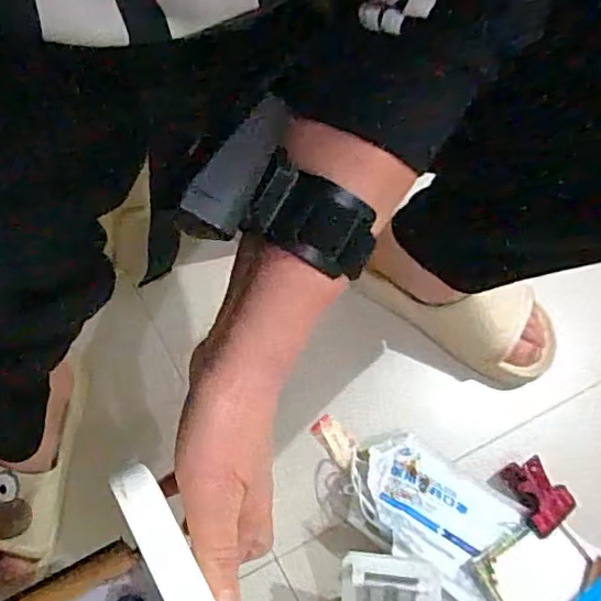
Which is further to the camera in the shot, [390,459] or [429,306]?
[429,306]

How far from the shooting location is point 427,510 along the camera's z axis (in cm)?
59.6

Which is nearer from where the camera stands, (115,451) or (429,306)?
(115,451)

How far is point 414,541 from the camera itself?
568 mm

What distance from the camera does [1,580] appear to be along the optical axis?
0.488 metres

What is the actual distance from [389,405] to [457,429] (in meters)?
0.082

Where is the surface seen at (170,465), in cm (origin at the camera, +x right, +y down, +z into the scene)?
(-13.6, 17.1, 59.8)

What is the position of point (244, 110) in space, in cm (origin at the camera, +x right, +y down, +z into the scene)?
(-2.8, -8.3, 28.4)

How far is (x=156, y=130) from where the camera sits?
26.4 centimetres

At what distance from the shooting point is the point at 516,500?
2.103ft

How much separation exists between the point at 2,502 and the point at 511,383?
0.526 metres

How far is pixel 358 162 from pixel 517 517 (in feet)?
1.543

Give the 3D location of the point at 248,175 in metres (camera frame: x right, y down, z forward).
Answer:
(-0.027, -0.055, 0.284)

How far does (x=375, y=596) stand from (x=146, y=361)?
1.020ft

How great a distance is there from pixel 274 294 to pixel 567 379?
790mm

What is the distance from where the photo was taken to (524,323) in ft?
2.237

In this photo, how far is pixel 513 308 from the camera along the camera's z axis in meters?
0.678

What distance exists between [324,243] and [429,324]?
0.424 m

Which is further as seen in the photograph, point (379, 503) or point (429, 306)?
point (429, 306)

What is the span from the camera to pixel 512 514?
63.1 centimetres

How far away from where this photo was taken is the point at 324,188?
0.289m
